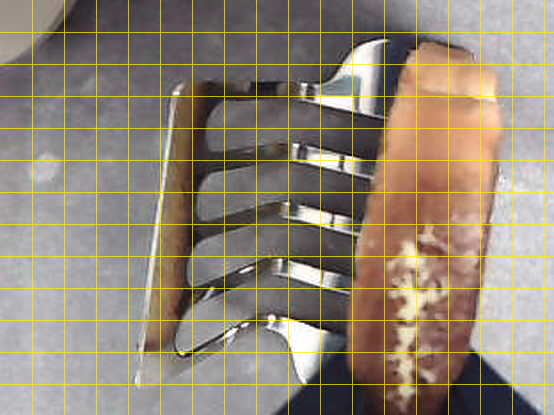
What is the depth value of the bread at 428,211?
Close to 9.7 cm.

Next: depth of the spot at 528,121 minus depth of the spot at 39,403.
Looks like -8.1 cm.

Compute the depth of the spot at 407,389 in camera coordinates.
Looks like 10.2 cm.

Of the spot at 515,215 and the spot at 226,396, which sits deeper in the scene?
I'd go with the spot at 226,396.

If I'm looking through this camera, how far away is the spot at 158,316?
21.4 cm or so.

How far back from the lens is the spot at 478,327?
24.9 cm or so.

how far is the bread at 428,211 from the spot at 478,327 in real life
That's roughly 16.2 cm.

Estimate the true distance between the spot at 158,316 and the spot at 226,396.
About 8.1 cm, straight-line.

